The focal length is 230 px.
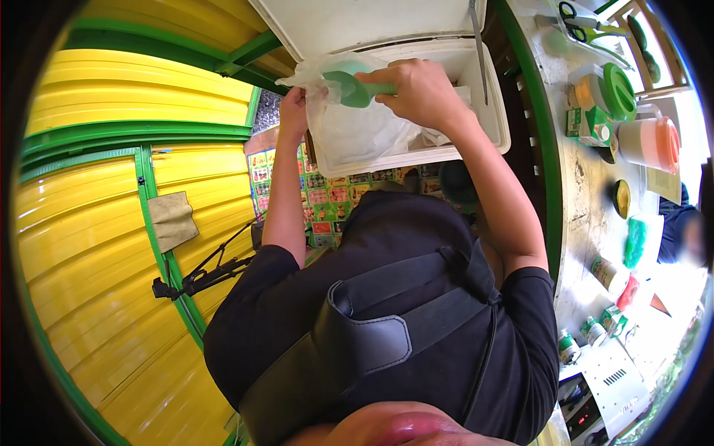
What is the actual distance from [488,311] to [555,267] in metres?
0.459

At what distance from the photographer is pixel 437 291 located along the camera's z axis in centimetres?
21.9

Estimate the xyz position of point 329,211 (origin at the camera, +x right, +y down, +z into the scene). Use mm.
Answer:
(-235, -25, 1439)

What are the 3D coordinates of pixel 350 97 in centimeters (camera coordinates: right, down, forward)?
(-3.1, -22.9, 40.3)

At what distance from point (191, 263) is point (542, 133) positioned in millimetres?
1492

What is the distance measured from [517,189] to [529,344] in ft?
0.635

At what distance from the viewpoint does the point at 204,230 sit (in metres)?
1.037

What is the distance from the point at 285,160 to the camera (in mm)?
400

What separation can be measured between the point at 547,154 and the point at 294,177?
0.586m

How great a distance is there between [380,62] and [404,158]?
0.826ft

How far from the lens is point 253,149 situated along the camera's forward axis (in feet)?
4.864

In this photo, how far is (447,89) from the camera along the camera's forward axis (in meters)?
0.244

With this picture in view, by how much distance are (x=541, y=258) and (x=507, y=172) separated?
0.135 meters

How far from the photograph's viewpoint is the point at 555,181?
1.350ft

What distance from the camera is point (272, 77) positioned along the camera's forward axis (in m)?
0.643

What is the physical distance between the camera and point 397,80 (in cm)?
24.3

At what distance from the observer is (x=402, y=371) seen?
14.5 centimetres

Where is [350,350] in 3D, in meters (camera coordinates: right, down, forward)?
(-0.012, 0.101, 0.150)
